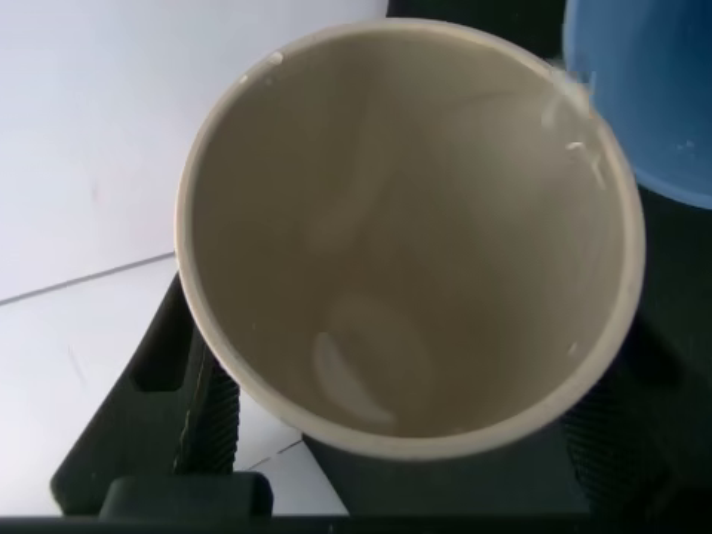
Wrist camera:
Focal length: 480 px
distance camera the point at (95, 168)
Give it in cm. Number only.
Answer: 31.6
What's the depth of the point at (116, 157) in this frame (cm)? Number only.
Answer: 31.8
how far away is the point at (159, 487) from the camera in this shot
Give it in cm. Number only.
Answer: 6.3
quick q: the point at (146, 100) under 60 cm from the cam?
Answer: yep
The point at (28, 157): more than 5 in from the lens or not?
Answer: yep
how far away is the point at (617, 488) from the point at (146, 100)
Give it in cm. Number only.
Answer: 32.3
